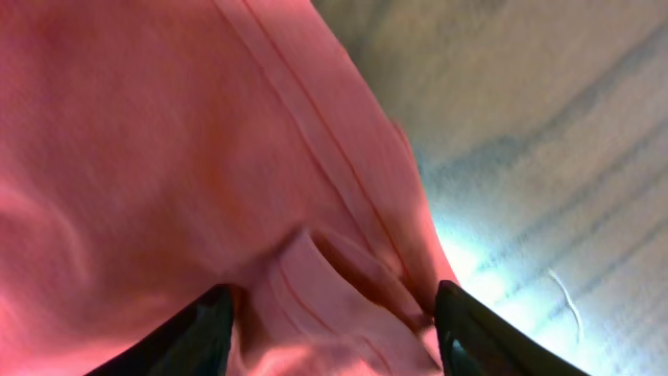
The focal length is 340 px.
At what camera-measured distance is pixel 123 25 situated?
7.8 cm

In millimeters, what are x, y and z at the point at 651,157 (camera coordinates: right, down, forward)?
(95, -9, 100)

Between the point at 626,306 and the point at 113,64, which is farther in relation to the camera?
the point at 626,306

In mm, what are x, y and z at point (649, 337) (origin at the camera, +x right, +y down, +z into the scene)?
(109, 52, 115)

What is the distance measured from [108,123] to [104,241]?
0.031 meters

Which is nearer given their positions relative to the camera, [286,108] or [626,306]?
[286,108]

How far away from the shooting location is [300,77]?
8.5 centimetres

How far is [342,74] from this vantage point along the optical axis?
85mm

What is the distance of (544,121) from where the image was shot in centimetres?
9.5

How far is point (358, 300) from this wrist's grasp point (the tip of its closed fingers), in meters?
0.009

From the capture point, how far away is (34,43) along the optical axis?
0.250 ft

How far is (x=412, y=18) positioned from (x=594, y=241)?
8.8 cm

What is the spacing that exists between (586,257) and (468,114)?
6.1 cm

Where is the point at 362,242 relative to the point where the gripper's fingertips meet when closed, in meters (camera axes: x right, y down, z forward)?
(0.009, -0.019, 0.003)

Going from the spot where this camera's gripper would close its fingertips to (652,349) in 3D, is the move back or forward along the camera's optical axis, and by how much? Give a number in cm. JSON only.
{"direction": "forward", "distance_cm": 2.1}

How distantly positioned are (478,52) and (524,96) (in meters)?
0.018

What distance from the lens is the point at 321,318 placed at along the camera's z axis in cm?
9.8

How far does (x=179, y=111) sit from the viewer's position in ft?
0.275

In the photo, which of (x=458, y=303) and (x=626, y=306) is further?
(x=626, y=306)

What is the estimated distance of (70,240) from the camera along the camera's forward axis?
8.7 centimetres

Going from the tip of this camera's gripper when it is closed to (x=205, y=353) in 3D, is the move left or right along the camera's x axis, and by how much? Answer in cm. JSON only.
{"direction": "left", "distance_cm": 2.8}

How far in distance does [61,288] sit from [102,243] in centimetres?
1.7

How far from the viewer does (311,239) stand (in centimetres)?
9.5

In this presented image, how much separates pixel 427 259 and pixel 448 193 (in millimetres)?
20

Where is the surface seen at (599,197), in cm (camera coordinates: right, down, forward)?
(8.1, 0.3, 10.1)
